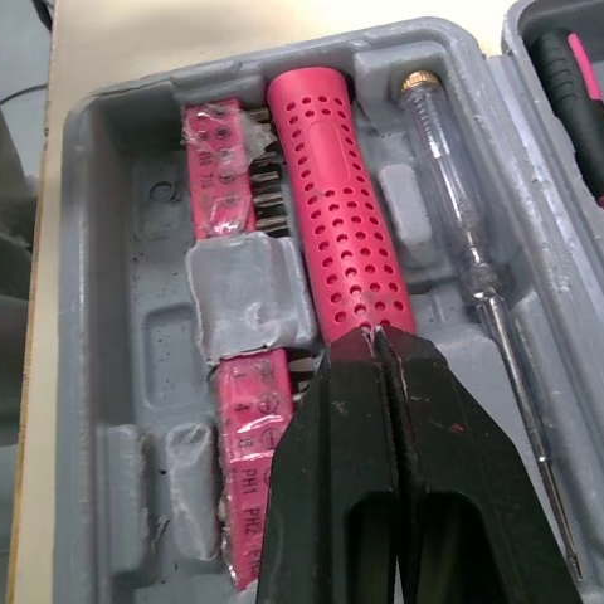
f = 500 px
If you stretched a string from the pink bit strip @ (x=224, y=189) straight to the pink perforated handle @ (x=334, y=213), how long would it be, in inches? 1.2 in.
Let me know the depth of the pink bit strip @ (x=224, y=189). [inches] 5.1 in.
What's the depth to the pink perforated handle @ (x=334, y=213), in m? 0.124 m.
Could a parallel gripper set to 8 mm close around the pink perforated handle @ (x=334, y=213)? No.
